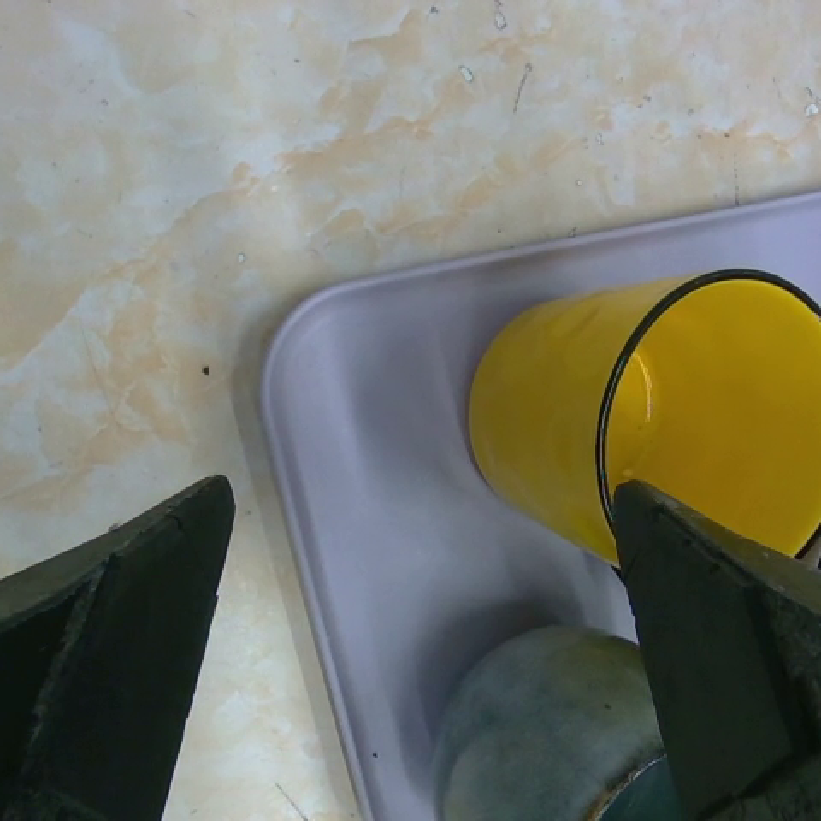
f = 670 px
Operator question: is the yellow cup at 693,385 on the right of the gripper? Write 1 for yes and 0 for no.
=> 1
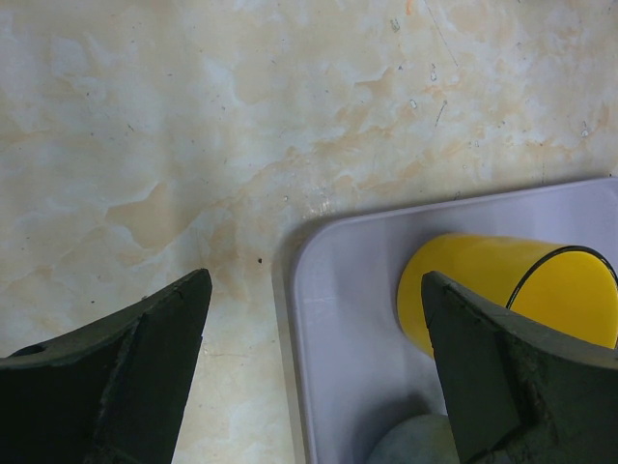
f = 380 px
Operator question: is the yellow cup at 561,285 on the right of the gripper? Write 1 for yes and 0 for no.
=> 1
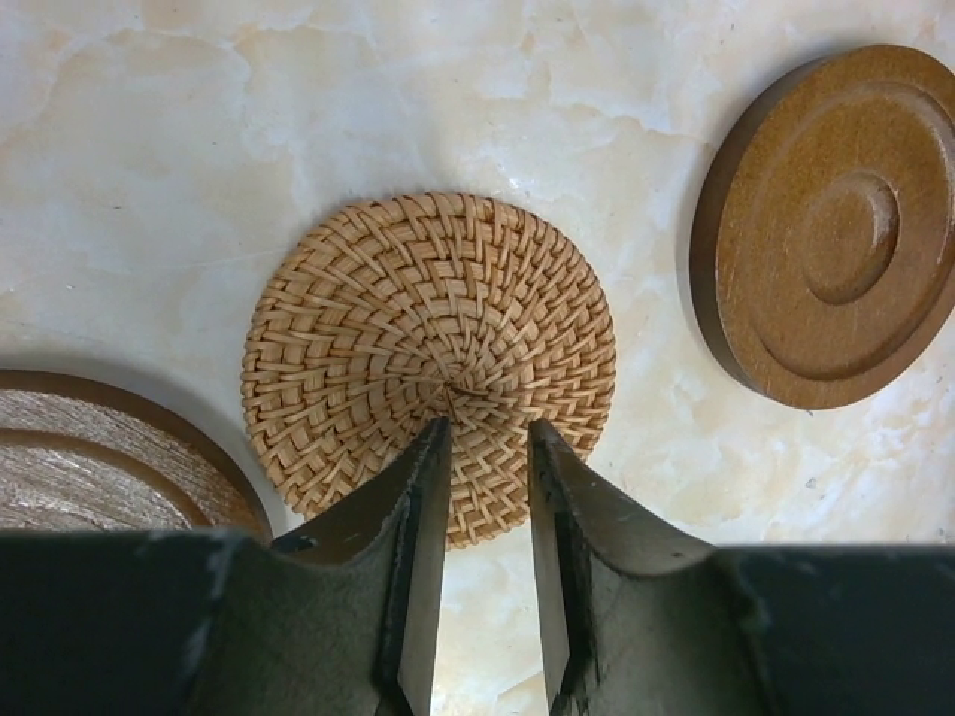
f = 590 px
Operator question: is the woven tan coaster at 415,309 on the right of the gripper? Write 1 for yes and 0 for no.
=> 0
